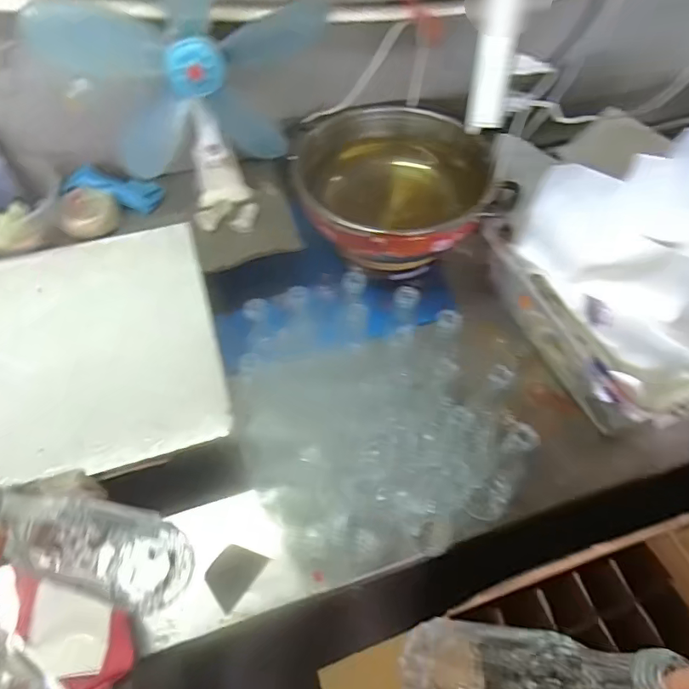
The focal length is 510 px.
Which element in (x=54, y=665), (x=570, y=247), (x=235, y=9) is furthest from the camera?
(x=570, y=247)

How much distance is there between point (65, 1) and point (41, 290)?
1.313ft

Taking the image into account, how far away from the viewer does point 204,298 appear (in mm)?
777

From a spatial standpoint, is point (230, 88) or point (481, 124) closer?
point (481, 124)

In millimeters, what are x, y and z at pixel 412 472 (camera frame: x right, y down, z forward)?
(93, 175, 695)

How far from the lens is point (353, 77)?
2.861 ft

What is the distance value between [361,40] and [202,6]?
27.0 centimetres

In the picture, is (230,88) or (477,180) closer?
(230,88)

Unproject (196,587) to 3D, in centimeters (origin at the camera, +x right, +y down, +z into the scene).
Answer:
(-19.2, 31.6, 66.0)

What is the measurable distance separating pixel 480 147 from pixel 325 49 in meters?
0.300

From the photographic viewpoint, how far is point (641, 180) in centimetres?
74.1

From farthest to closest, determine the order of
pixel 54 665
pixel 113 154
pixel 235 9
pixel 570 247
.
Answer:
pixel 113 154 → pixel 570 247 → pixel 235 9 → pixel 54 665

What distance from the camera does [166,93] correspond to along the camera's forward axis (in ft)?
2.548

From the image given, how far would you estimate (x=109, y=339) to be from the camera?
2.291 ft

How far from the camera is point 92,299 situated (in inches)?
28.58

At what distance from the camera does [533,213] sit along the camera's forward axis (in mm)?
787

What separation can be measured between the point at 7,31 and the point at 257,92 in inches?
13.74

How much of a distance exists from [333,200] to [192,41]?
36.2 centimetres

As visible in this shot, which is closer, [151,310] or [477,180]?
[151,310]

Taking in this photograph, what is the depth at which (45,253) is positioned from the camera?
0.799m

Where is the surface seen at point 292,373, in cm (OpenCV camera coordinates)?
(-7.2, 4.1, 70.2)

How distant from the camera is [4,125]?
788mm

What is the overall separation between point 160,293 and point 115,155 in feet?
0.928
